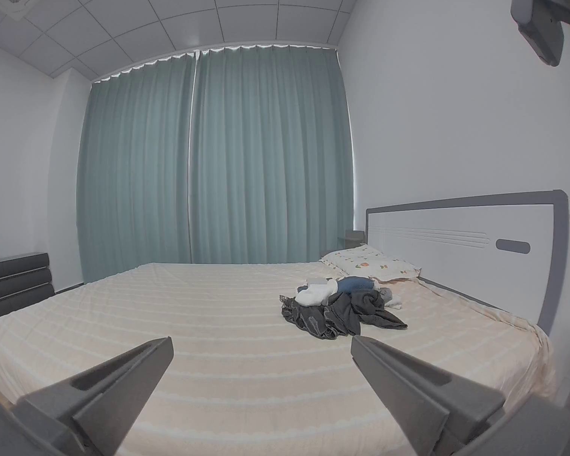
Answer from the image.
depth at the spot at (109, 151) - 1.692 meters.
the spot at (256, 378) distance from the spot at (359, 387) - 0.223 meters.
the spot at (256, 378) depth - 0.351 meters.
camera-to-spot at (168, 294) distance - 0.813 meters.
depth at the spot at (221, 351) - 0.439 meters.
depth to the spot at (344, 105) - 1.980 meters.
